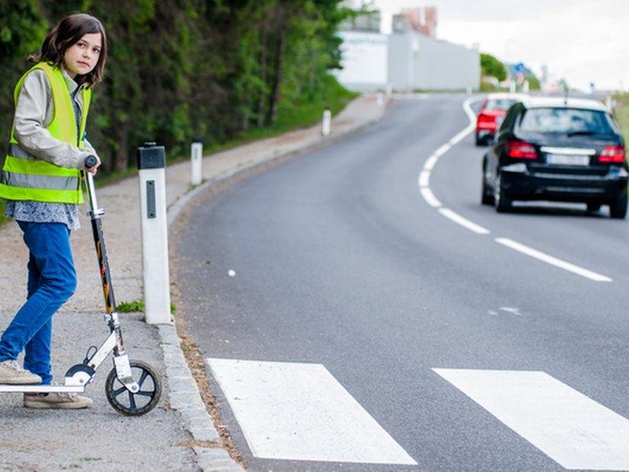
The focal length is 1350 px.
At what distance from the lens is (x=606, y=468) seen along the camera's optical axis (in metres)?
5.59

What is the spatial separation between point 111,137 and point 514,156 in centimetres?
1216

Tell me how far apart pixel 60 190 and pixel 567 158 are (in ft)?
46.5

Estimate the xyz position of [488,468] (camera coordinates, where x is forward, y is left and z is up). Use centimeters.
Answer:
(561, -72, -96)

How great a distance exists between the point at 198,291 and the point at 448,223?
305 inches

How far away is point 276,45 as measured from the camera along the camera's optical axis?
46.7 meters

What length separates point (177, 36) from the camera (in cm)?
3044

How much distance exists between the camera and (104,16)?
2501 centimetres

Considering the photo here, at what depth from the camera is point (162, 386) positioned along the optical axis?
6.88 meters

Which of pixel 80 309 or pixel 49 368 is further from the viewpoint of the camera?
pixel 80 309

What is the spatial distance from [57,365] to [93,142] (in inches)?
653

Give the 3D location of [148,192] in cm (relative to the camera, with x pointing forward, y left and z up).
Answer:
(874, 107, 28)

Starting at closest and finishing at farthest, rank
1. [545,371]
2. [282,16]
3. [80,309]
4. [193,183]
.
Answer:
[545,371], [80,309], [193,183], [282,16]

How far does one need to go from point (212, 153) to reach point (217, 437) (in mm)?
30106

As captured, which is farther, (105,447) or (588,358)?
(588,358)

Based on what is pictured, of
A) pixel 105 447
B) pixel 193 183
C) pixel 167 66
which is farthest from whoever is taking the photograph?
pixel 167 66

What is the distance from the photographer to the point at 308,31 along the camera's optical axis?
1752 inches

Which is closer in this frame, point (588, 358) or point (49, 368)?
point (49, 368)

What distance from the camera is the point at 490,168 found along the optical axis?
2149 cm

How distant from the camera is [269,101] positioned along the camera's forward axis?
162 ft

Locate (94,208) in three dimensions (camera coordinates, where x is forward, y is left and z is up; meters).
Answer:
(6.15, 1.00, 0.13)

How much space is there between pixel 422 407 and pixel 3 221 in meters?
11.1

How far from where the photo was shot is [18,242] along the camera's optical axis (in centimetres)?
1394
